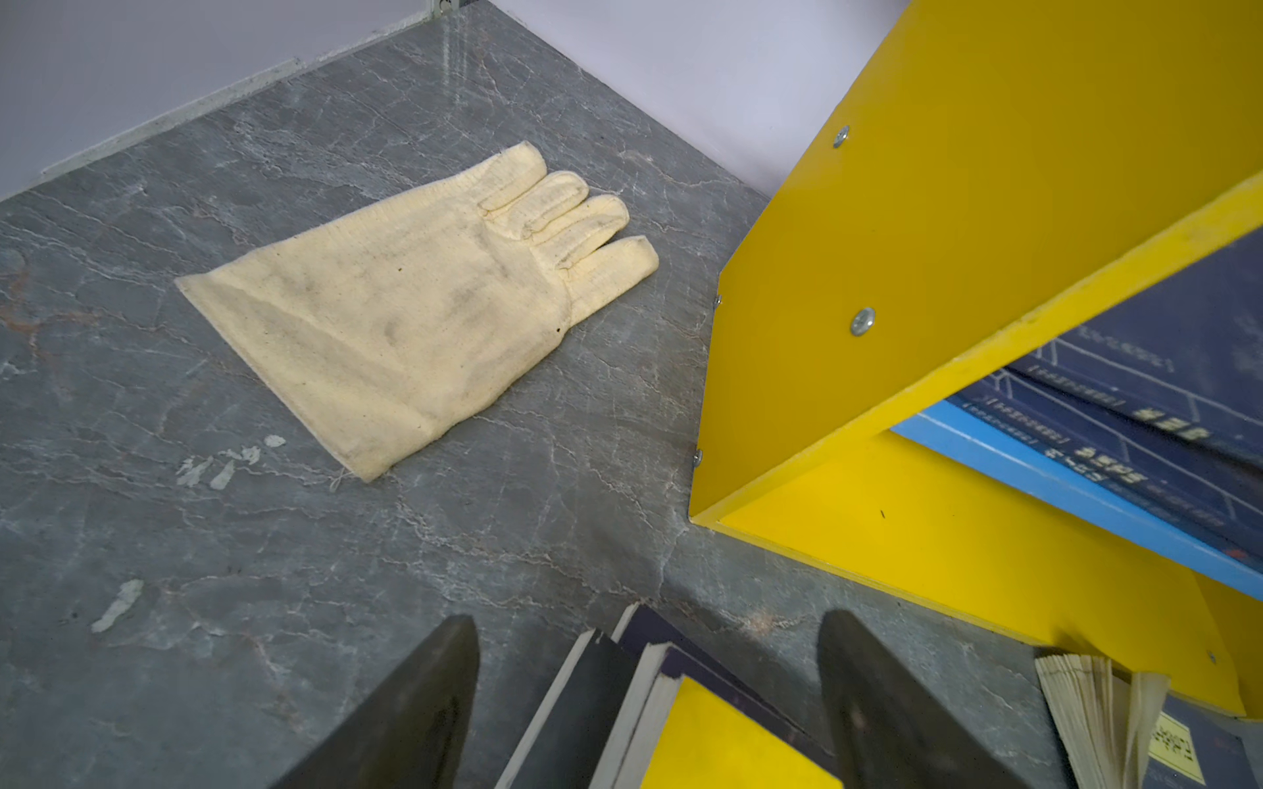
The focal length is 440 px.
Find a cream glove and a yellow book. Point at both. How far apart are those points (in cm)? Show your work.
Cream glove: pixel (410, 321), depth ≈ 24.3 cm
Yellow book: pixel (724, 744), depth ≈ 14.4 cm
Difference across the image ≈ 21.0 cm
Depth difference = 24.3 - 14.4 = 9.9 cm
Distance = √(difference across the image² + depth difference²) = √(21.0² + 9.9²) = 23.2 cm
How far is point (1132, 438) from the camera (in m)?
0.15
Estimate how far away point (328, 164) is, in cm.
27.8
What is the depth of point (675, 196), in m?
0.40
